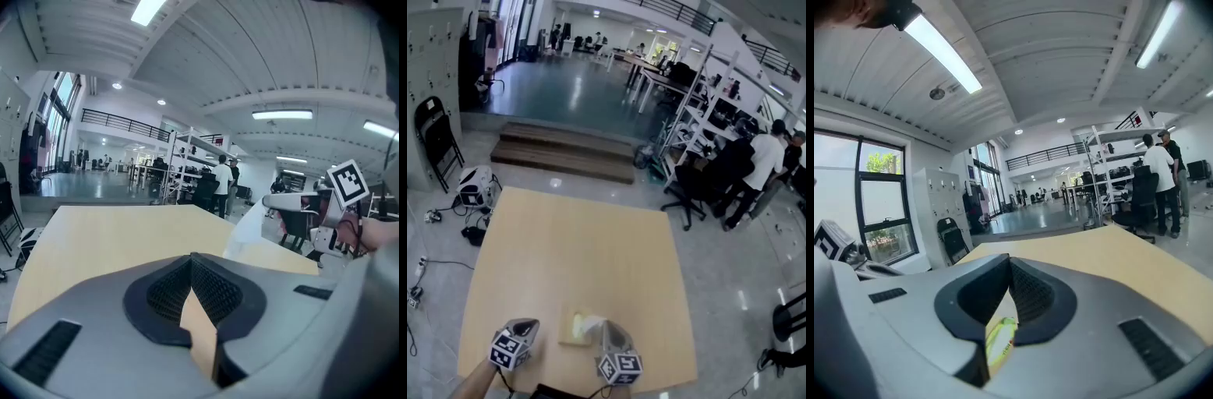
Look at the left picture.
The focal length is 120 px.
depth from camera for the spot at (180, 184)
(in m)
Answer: ~2.269 m
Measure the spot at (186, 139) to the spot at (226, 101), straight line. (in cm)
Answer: ~120.4 cm
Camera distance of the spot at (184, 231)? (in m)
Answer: ~0.552 m
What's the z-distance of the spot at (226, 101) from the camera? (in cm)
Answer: ~203.8 cm
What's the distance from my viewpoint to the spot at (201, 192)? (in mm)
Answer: ~2315 mm
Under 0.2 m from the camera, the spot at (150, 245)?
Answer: no
